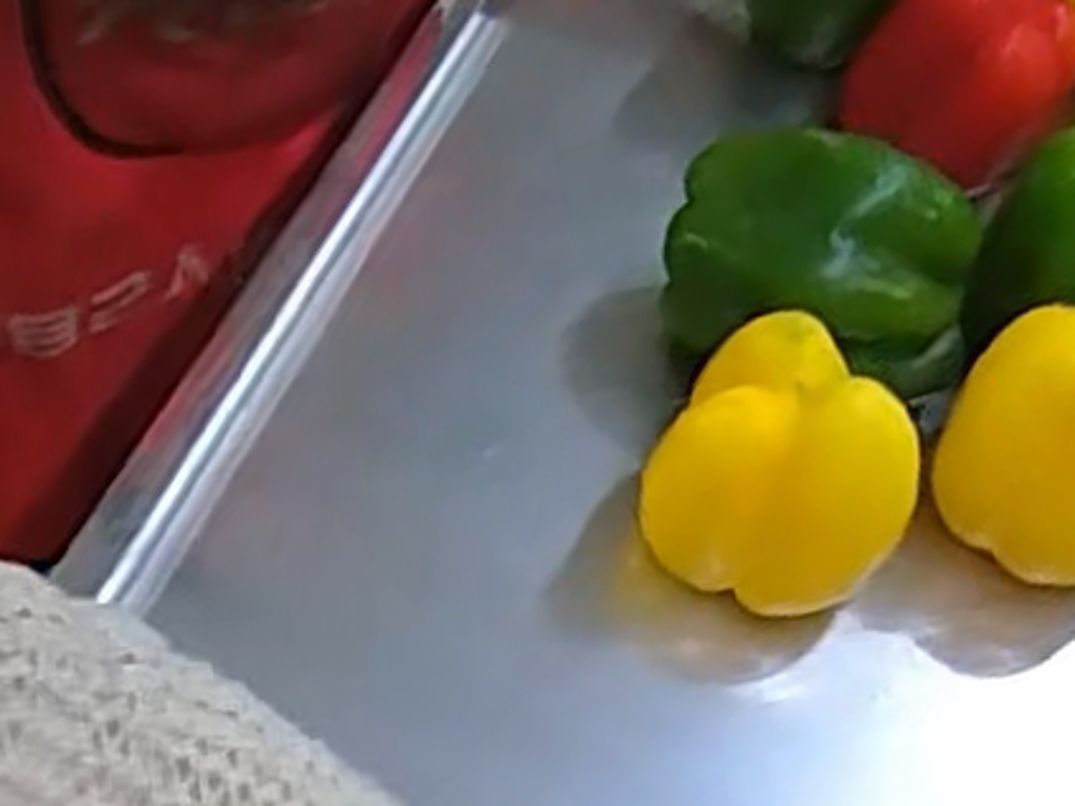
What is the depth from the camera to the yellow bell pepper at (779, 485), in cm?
56.4
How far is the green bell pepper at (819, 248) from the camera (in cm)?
62.8
